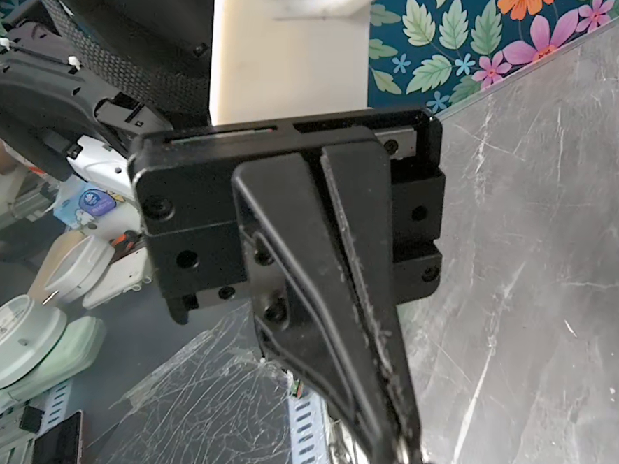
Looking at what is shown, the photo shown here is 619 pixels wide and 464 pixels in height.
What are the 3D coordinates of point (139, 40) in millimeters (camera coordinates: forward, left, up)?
(203, 64, 71)

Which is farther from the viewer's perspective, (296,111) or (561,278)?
(561,278)

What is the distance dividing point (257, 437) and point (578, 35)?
69.8 cm

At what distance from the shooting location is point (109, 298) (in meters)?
0.809

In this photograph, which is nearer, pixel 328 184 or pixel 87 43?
pixel 328 184

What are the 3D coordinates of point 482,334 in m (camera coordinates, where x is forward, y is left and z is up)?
(0.449, -0.176, -0.096)

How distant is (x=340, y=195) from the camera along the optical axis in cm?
13.1

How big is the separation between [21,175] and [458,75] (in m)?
0.989

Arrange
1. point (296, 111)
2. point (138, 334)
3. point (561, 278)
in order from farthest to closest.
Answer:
point (138, 334)
point (561, 278)
point (296, 111)

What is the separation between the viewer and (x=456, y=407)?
0.426 meters

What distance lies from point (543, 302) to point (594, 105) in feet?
0.856

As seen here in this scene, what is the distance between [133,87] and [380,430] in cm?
17.7

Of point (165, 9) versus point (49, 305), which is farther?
point (49, 305)

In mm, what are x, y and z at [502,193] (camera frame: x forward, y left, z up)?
(527, -233, 43)

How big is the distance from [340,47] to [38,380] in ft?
2.386

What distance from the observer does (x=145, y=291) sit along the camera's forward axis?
30.64 inches

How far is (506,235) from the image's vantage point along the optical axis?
1.620ft

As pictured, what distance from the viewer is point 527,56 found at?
688mm

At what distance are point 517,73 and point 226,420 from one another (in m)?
0.571

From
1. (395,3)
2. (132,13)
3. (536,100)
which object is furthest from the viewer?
(395,3)

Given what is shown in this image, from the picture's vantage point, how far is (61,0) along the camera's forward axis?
193mm

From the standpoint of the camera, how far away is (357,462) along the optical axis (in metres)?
0.446

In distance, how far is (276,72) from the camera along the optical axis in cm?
14.9
